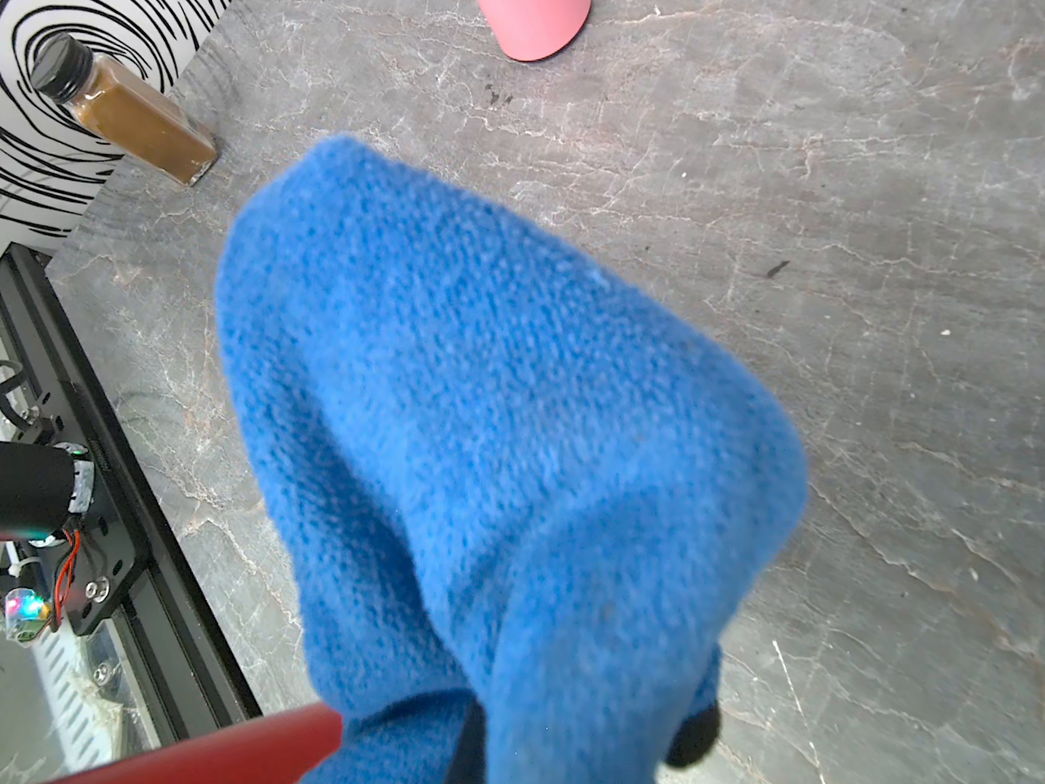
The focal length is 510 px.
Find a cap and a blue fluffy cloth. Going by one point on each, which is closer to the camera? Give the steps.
Cap: at (65, 60), depth ≈ 34.3 cm
Blue fluffy cloth: at (527, 464), depth ≈ 6.1 cm
Compare the depths: 6.1 < 34.3
Closer to the camera: blue fluffy cloth
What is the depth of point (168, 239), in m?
0.434
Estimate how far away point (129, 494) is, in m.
0.373
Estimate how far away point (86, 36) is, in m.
0.487
